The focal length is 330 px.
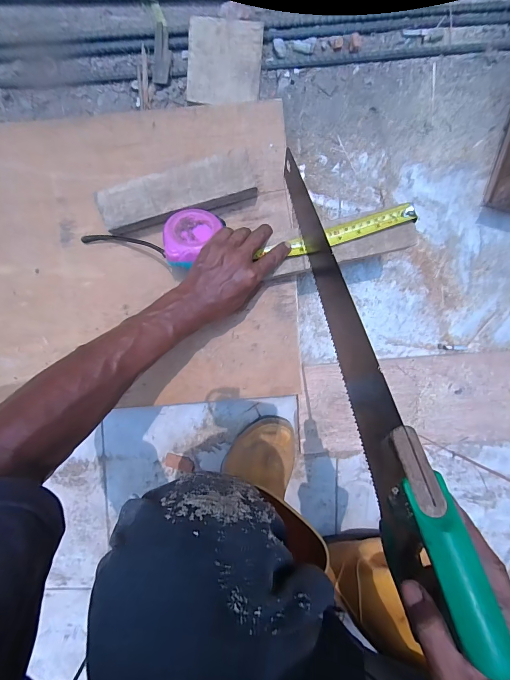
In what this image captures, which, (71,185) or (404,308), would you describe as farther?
(404,308)

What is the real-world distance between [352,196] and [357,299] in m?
0.164

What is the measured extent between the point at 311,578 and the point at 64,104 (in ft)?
2.241

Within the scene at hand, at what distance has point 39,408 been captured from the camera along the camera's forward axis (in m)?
0.276

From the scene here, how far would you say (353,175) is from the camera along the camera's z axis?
525mm

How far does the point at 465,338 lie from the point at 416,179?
269 millimetres

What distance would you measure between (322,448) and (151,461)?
29.2 centimetres

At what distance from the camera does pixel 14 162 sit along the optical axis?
0.459 m

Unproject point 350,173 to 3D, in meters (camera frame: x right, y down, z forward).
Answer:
(0.150, -0.264, 0.524)

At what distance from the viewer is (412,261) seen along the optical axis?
0.536 metres

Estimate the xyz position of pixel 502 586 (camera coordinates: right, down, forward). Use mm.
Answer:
(157, 157, 211)

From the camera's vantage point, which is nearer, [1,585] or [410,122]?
[1,585]

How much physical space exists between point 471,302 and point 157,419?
556 millimetres

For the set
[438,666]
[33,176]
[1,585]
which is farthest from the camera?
[33,176]

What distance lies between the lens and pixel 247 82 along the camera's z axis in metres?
0.489

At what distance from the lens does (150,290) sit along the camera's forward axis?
473mm

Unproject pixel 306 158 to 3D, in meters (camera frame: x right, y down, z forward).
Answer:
(0.081, -0.284, 0.518)

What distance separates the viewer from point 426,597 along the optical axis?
0.223 m

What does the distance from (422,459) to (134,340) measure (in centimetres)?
27.1

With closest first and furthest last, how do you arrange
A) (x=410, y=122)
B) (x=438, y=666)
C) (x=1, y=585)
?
1. (x=1, y=585)
2. (x=438, y=666)
3. (x=410, y=122)

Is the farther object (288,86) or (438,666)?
(288,86)

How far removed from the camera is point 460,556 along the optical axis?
213mm

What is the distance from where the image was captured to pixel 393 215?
1.395ft
